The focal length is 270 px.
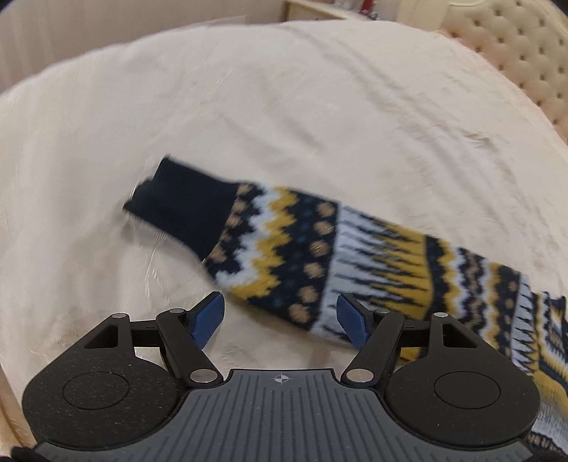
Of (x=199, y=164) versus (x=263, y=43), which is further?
(x=263, y=43)

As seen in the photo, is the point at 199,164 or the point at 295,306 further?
the point at 199,164

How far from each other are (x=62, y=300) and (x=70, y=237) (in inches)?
1.84

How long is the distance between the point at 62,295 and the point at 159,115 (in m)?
0.179

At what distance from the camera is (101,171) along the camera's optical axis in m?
0.177

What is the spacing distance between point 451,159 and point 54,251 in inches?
17.03

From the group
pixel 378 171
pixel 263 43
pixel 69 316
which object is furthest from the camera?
pixel 263 43

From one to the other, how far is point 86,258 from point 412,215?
27.3cm

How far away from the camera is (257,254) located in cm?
16.8

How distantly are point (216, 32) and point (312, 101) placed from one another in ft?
0.706

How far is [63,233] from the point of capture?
0.149 meters

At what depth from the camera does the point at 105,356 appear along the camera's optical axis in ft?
0.198

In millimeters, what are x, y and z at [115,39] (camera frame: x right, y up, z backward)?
(-678, 807, -679)

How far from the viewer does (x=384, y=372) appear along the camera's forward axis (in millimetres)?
63

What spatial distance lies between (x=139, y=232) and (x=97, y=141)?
0.112m

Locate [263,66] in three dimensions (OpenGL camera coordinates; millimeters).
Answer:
(-23, 209, -275)

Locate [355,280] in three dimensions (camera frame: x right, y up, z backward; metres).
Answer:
(0.048, -0.028, -0.167)

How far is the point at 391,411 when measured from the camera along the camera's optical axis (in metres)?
0.048

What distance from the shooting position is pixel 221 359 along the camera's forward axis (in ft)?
0.473

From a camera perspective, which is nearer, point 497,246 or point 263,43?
point 497,246

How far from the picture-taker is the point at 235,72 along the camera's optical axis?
0.258 meters

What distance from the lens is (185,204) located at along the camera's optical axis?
0.571 feet

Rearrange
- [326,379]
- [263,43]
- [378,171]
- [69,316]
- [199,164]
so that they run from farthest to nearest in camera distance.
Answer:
[263,43] → [378,171] → [199,164] → [69,316] → [326,379]
